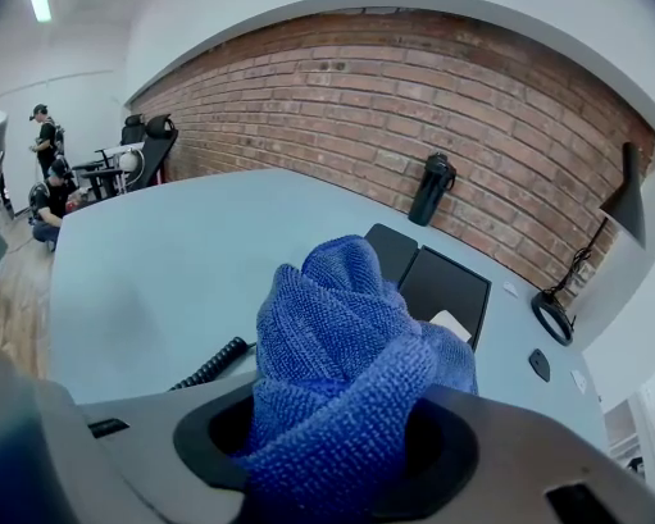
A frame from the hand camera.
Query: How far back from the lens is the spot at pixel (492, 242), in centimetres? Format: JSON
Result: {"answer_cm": 49.6}
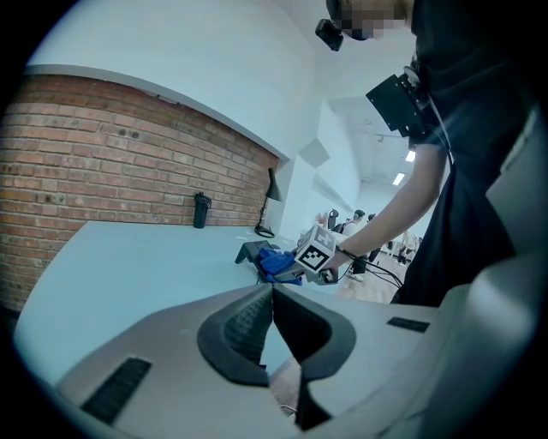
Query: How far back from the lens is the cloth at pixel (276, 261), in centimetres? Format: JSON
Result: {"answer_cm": 35.4}
